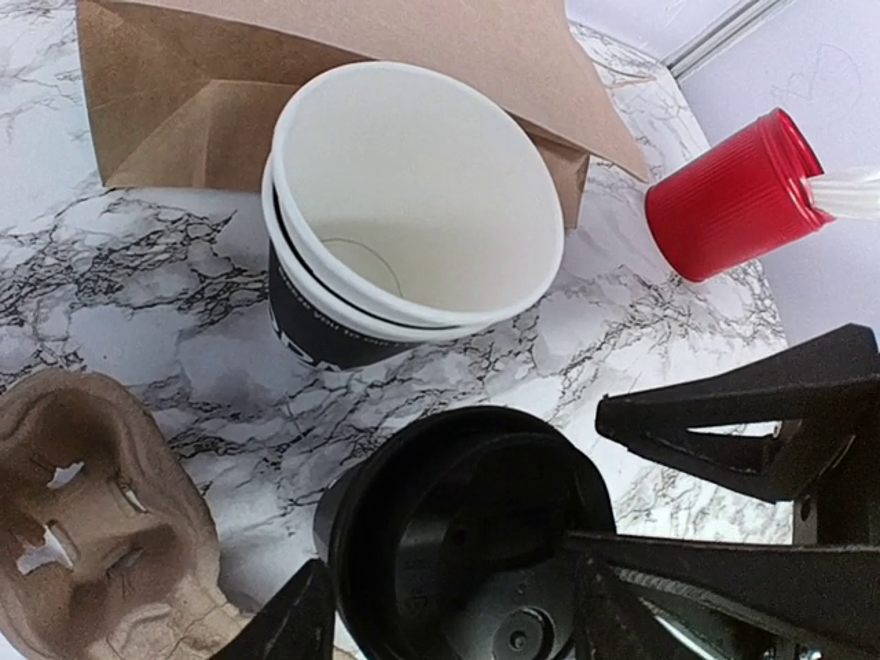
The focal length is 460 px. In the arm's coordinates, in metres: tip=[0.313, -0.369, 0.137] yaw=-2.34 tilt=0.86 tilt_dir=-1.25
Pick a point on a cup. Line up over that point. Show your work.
Cup: pixel (422, 212)
Going straight down, the gripper lands at: (434, 573)
Error right in the image ≈ 0.018 m, after correcting for the viewing angle (in raw pixels, the point is left of the landing spot)
Error up in the image ≈ 0.130 m
Image right, in the arm's axes = (cos(yaw), sin(yaw)) = (cos(-2.34), sin(-2.34)) = (-0.696, -0.718)
Image up, in the arm's axes = (-sin(yaw), cos(yaw)) = (0.718, -0.696)
Move = error right * image right + error up * image up = 0.018 * (-0.696, -0.718) + 0.130 * (0.718, -0.696) = (0.081, -0.103) m
Target = tip + move = (0.313, -0.369) + (0.081, -0.103) = (0.394, -0.472) m
Distance to move = sqrt(0.081^2 + (-0.103)^2) = 0.131 m
Lined up already (within 0.02 m)? 0.131 >= 0.02, so no
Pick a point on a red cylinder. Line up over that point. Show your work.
Red cylinder: pixel (734, 205)
Going straight down, the gripper lands at: (434, 573)
Error right in the image ≈ 0.284 m
Error up in the image ≈ 0.219 m
Image right, in the arm's axes = (cos(yaw), sin(yaw)) = (cos(-2.34), sin(-2.34)) = (-0.696, -0.718)
Image up, in the arm's axes = (-sin(yaw), cos(yaw)) = (0.718, -0.696)
Move = error right * image right + error up * image up = 0.284 * (-0.696, -0.718) + 0.219 * (0.718, -0.696) = (-0.040, -0.356) m
Target = tip + move = (0.313, -0.369) + (-0.040, -0.356) = (0.273, -0.725) m
Distance to move = sqrt((-0.040)^2 + (-0.356)^2) = 0.358 m
Lined up already (within 0.02 m)? 0.358 >= 0.02, so no
